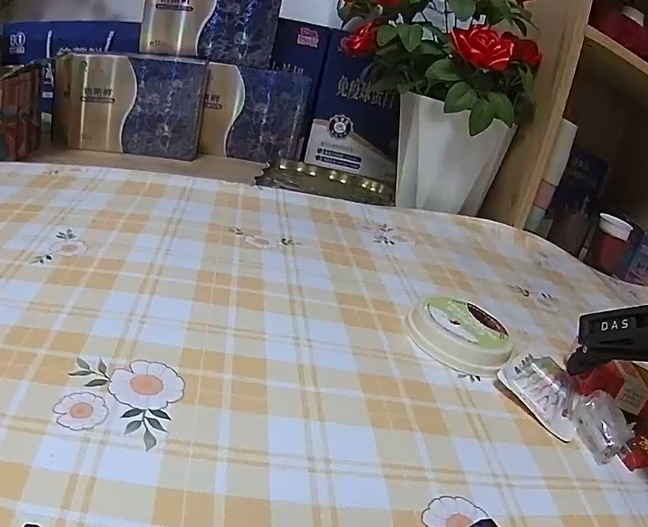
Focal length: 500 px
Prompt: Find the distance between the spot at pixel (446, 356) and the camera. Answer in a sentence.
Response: The camera is separated from the spot at pixel (446, 356) by 13.3 inches.

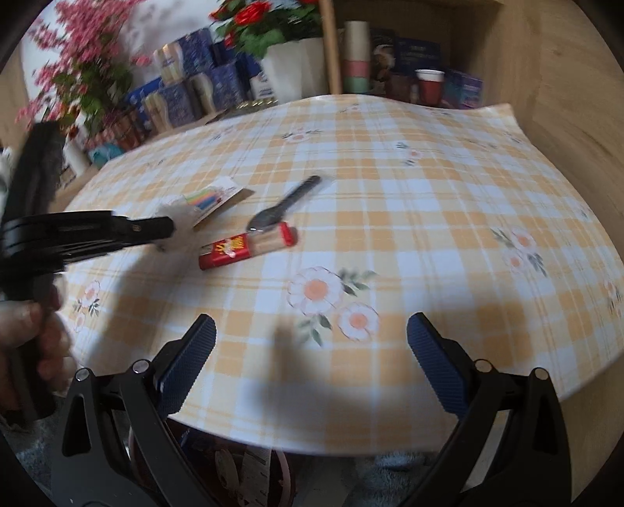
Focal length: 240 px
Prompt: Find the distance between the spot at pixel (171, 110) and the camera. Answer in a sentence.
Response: The camera is separated from the spot at pixel (171, 110) by 24.7 inches.

